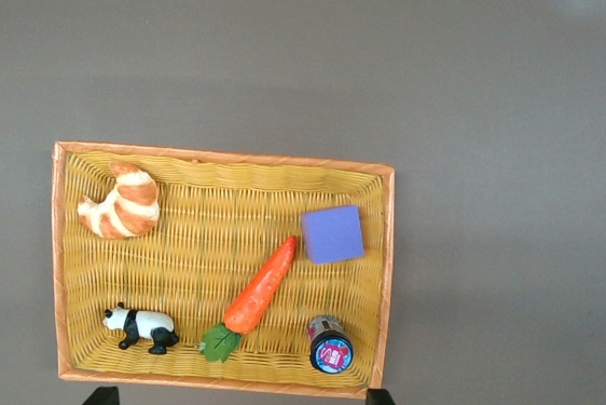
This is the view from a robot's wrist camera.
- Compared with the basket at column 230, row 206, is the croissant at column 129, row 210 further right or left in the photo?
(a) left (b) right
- (a) left
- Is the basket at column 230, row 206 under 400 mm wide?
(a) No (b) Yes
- (b) Yes
